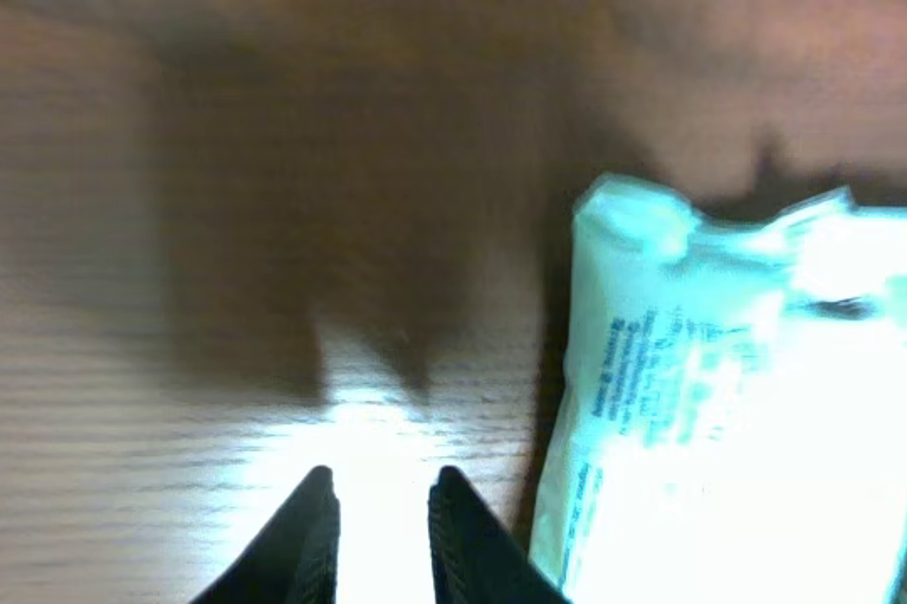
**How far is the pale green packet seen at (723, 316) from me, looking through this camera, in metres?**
0.096

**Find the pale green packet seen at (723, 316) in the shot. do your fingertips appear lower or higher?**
lower

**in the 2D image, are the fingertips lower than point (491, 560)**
no

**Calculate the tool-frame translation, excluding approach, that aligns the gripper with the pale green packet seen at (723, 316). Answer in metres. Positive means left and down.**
(-0.062, -0.028)

